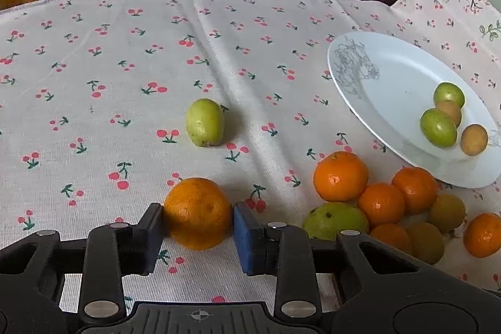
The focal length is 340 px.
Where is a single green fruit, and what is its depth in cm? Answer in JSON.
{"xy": [204, 123], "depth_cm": 20.2}
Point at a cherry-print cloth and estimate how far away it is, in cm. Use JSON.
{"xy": [66, 89], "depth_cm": 23.1}
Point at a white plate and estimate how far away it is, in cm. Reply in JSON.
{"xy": [381, 89], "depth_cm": 27.6}
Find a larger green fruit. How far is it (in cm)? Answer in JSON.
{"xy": [334, 220], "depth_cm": 15.9}
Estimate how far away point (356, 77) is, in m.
0.27
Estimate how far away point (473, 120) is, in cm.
26.5
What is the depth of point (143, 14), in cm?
31.0
